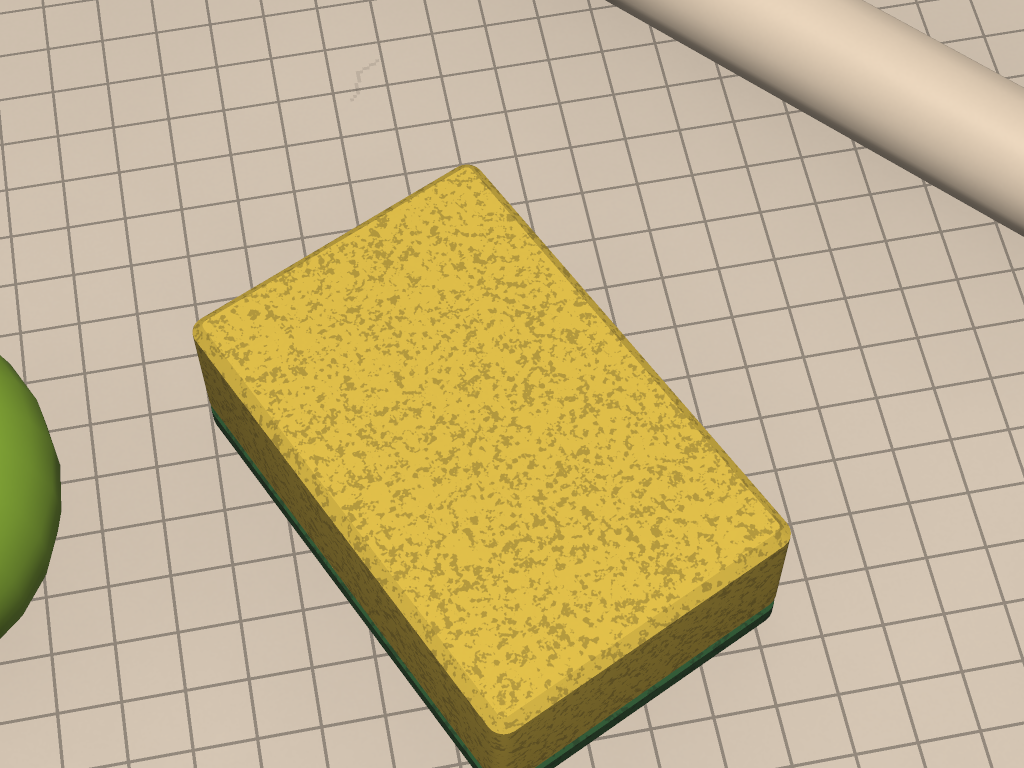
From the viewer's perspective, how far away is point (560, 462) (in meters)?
0.370

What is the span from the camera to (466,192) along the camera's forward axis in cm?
39.7

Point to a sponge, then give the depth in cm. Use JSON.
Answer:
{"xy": [491, 473], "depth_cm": 36.9}

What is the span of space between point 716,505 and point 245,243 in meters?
0.118

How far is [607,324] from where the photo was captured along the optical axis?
0.384m

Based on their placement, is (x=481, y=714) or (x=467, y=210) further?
(x=467, y=210)

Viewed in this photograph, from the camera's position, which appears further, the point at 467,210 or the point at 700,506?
the point at 467,210

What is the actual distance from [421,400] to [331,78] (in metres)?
0.102

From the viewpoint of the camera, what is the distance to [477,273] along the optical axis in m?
0.388

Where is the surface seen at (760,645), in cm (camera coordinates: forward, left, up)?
(39.0, -4.4, -4.6)

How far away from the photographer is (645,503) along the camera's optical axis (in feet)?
1.202

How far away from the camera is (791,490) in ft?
1.330

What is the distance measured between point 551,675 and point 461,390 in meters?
0.054

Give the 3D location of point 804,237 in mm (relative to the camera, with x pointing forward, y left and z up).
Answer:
(432, -57, 29)

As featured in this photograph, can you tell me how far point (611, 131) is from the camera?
0.445 meters

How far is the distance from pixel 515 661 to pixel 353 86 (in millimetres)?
147

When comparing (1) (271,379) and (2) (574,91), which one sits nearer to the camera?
(1) (271,379)

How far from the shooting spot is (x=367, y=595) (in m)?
0.376
